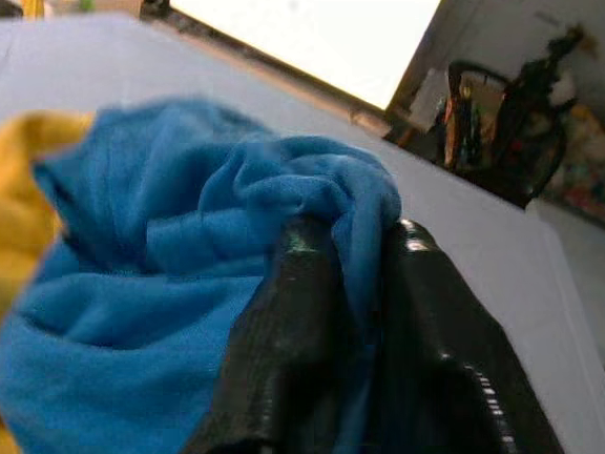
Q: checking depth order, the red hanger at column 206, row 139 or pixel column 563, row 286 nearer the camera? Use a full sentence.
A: There isn't a red hanger in this view.
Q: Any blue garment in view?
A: Yes
